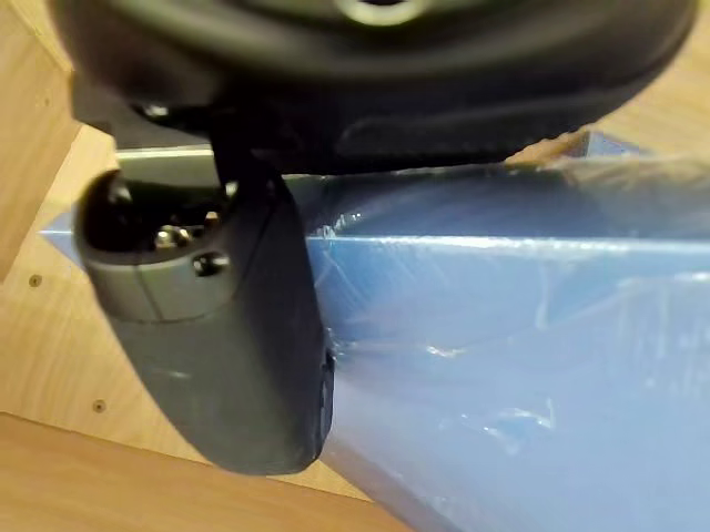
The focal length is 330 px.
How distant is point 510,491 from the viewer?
115 millimetres

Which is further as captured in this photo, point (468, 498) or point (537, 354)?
point (468, 498)

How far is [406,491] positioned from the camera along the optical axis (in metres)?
0.149

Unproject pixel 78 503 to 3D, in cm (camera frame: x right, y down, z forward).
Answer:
(-19.6, 16.2, 22.7)

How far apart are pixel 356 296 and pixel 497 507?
0.109 meters

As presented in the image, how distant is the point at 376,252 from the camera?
0.070 meters

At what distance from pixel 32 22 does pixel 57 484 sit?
1.300 feet

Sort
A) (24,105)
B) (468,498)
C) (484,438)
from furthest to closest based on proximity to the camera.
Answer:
1. (24,105)
2. (468,498)
3. (484,438)

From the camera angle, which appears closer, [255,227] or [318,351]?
[255,227]

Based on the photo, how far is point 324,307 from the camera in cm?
8.6

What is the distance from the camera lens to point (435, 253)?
65 mm

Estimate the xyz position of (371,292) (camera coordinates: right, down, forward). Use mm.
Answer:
(2, 5, 77)

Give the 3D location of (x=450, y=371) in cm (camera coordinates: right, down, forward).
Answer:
(2.3, 2.6, 8.6)

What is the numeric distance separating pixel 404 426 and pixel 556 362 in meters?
0.057

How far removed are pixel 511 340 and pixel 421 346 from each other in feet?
0.070

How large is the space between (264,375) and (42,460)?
1.074ft

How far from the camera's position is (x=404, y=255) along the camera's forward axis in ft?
0.222

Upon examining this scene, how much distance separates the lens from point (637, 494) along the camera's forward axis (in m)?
0.093

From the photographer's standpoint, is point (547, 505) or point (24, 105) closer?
point (547, 505)

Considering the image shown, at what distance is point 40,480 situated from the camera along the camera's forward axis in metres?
0.233

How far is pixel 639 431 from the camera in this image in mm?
76

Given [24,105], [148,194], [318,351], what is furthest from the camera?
[24,105]
